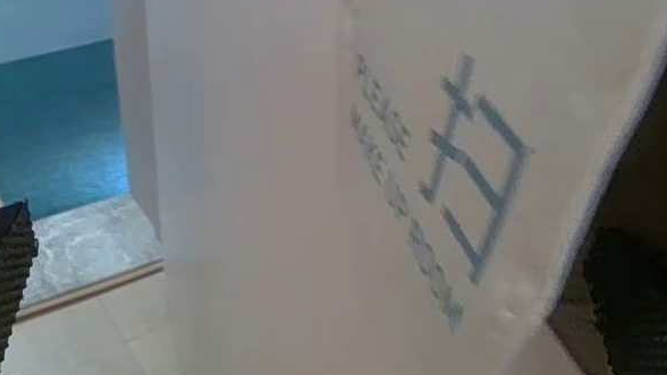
the sign at (491, 124) to the point at (87, 102) dist (cm): 179
point-to-point distance the point at (53, 62)–the point at (110, 95) (cm): 24
depth difference (the sign at (491, 124) farther than the point at (630, 64)) (cm): 3
closer one (the point at (537, 194), the point at (99, 205)): point at (537, 194)
